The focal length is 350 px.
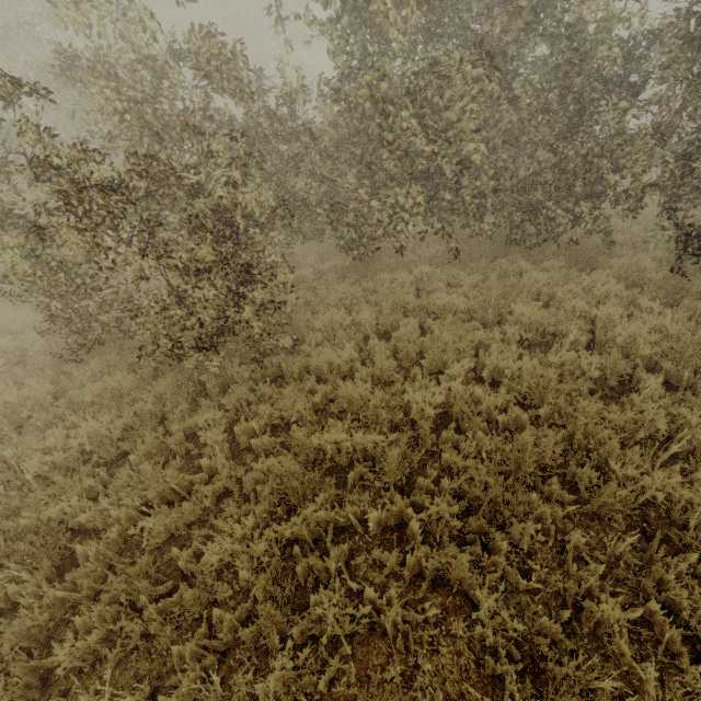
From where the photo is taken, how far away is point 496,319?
6883 millimetres

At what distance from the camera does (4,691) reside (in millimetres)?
2939

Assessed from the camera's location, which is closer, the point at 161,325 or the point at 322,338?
the point at 161,325

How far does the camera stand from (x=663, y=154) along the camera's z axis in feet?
20.2

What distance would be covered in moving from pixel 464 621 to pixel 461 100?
6.95 meters

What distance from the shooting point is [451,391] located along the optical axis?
5137mm

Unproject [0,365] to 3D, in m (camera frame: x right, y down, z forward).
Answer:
(-7.04, 0.30, 7.05)

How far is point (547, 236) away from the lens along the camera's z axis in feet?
27.1

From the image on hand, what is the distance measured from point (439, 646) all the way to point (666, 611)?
1.90m

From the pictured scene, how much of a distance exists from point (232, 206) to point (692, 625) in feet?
22.9

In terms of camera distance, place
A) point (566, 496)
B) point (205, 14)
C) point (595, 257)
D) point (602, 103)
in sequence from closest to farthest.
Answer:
point (566, 496) < point (602, 103) < point (595, 257) < point (205, 14)

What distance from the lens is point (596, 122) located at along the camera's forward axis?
643 centimetres

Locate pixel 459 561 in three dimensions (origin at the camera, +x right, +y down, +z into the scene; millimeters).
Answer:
(998, 1932, 3211)

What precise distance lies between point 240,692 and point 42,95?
18.4 feet

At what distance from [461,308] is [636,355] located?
2788 millimetres

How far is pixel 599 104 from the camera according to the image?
617cm

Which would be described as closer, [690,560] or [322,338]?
[690,560]

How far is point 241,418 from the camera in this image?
5.29 meters

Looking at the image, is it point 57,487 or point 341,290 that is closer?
point 57,487

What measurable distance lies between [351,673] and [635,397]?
4345mm

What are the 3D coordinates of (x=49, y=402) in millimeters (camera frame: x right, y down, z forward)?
(-5251, 909, 6121)

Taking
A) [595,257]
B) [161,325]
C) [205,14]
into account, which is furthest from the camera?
[205,14]

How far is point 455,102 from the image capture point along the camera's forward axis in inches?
230
